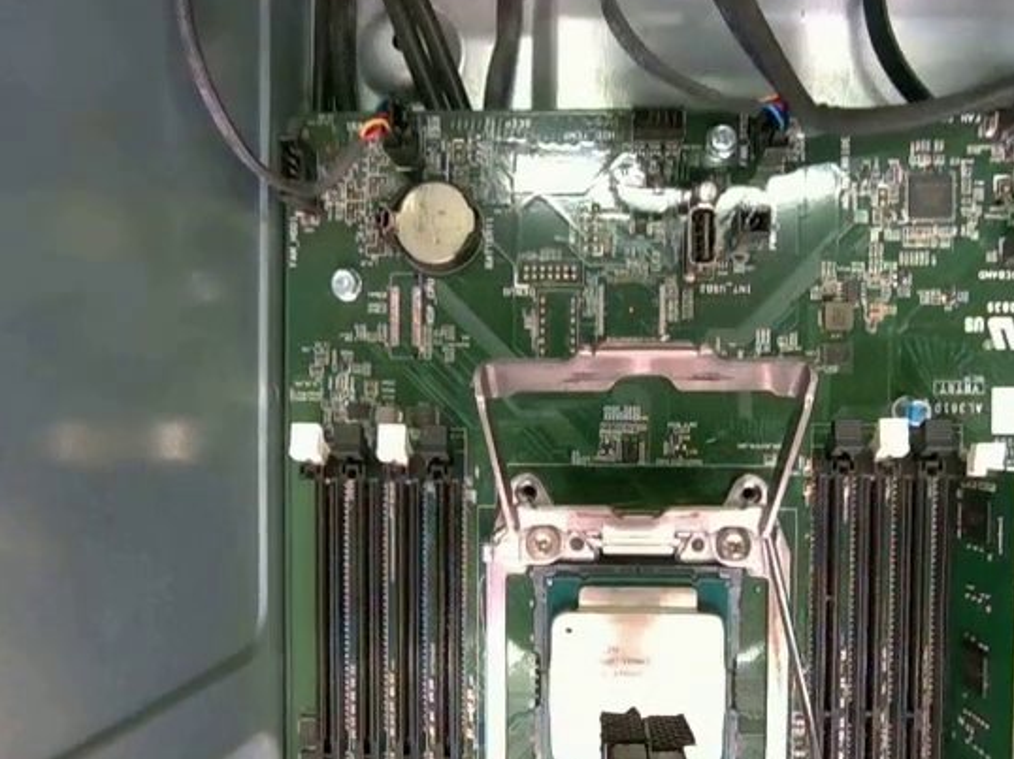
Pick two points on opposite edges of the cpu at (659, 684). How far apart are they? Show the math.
Actual size ≈ 4.4 cm
Edge pixels: (547, 684), (728, 684)
Apparent size = 728 - 547 = 181 px
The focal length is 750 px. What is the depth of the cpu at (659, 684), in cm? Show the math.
Depth = focal length × actual size / apparent size = 750 × 4.4 / 181 = 18.2 cm
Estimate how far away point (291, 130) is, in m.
0.188
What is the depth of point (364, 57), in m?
0.204
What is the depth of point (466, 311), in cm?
18.8
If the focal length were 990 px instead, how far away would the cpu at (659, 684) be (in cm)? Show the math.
Depth = focal length × actual size / apparent size = 990 × 4.4 / 181 = 24.1 cm
